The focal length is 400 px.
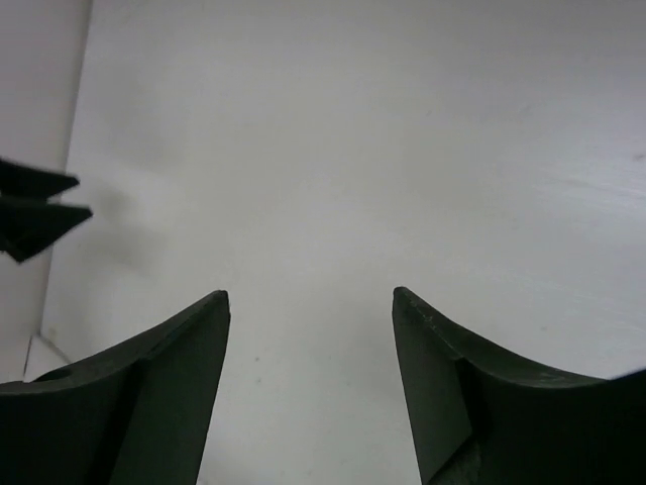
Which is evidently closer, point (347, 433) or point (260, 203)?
point (347, 433)

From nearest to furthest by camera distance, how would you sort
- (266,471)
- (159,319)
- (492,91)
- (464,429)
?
(464,429), (492,91), (266,471), (159,319)

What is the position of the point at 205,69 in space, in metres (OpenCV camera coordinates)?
(-0.161, -0.237, 0.534)

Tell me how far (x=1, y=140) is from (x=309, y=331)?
61.4 centimetres

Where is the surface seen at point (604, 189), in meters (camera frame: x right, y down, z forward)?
(0.219, -0.044, 0.310)

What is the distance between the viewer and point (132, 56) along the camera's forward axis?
617mm

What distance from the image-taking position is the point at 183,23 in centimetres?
55.7

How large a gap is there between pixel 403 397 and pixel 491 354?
34.3 cm

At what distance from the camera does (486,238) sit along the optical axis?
1.168ft

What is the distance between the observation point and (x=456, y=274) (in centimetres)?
37.0

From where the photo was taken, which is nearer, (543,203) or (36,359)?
(543,203)

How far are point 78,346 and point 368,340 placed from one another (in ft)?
1.905

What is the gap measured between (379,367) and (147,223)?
408 mm

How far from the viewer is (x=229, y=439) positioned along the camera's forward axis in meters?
0.523

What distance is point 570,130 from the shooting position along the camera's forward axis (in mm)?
321

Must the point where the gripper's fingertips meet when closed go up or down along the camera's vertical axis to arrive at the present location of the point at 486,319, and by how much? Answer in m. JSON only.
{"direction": "down", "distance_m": 0.048}

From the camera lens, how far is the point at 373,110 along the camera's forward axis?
1.344 feet

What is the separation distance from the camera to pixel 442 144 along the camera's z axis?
0.374 meters

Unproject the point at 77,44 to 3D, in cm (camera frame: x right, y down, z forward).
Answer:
(-43.5, -35.2, 69.2)

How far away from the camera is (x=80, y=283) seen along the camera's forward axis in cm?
70.6

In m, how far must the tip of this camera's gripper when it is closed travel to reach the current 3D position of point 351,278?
0.279

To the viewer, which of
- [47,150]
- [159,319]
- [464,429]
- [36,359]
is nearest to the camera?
[464,429]

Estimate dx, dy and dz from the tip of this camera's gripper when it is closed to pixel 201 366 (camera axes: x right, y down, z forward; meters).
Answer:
(-0.030, 0.016, -0.035)

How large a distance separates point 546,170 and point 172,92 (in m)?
0.496

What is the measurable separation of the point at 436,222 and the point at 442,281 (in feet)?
0.182

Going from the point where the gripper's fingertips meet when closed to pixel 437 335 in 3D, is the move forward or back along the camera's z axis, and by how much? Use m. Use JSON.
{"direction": "back", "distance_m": 0.053}

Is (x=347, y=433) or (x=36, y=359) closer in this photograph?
(x=347, y=433)
